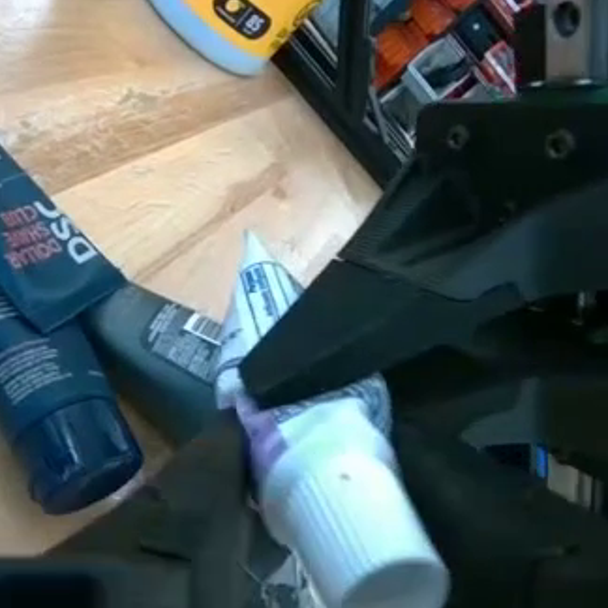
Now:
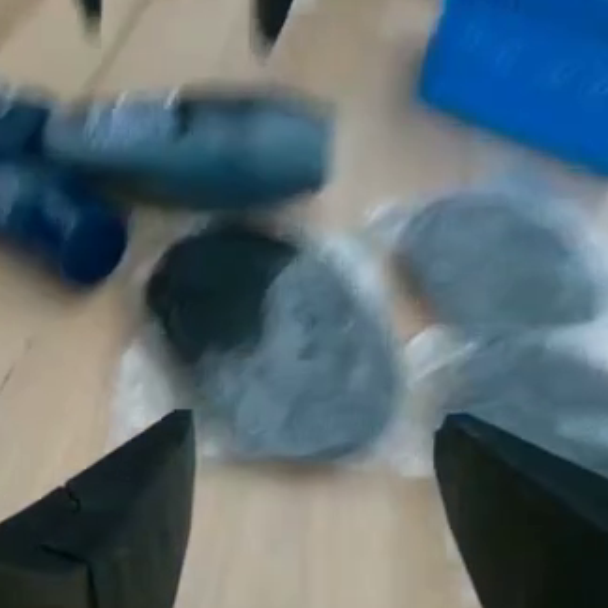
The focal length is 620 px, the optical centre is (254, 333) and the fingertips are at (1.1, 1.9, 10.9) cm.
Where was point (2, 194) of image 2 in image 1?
[28, 374]
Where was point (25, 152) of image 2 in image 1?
[74, 319]
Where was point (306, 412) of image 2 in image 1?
out of view
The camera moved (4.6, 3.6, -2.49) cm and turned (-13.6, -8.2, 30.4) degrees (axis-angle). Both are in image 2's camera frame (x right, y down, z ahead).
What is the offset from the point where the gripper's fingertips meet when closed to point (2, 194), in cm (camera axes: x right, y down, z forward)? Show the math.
In image 1: (28, 374)
Lens distortion: small
Without the rotation = (28, 374) rotated by (13.6, 8.2, -30.4) degrees = (134, 316)
Disparity in x = 134 − 2 = 132 px
Pixels from centre = 134 − 254 = -120 px
Depth = (focal length × move right − pixels from centre × move ahead) ÷ disparity = (620 × 4.6 − (-120) × (-2.49)) ÷ 132 = (2852 − 298.8) ÷ 132 = 2553.2 ÷ 132 = 19.3 cm
Right of the camera = (x − centre x) × depth ÷ focal length = (2 − 254) × 19.3 ÷ 620 = -7.8 cm
Down from the camera = (y − centre y) × depth ÷ focal length = (194 − 333) × 19.3 ÷ 620 = -4.3 cm
From the fingertips = (right, down, depth) − fingertips = (-7.8, -4.3, 19.3) − (1.1, 1.9, 10.9) = (-8.9, -6.2, 8.4) cm
Would closing now pinch that exact spot? no
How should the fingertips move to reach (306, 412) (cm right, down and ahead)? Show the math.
In image 1: out of view, so can't triangulate
Depth ≈ 18.6 cm
Right of the camera = (x − centre x) × depth ÷ focal length = (306 − 254) × 18.6 ÷ 620 = 1.6 cm
Down from the camera = (y − centre y) × depth ÷ focal length = (412 − 333) × 18.6 ÷ 620 = 2.4 cm
From the fingertips = (right, down, depth) − fingertips = (1.6, 2.4, 18.6) − (1.1, 1.9, 10.9) = (0.5, 0.5, 7.7) cm
Would closing now pinch that exact spot? no
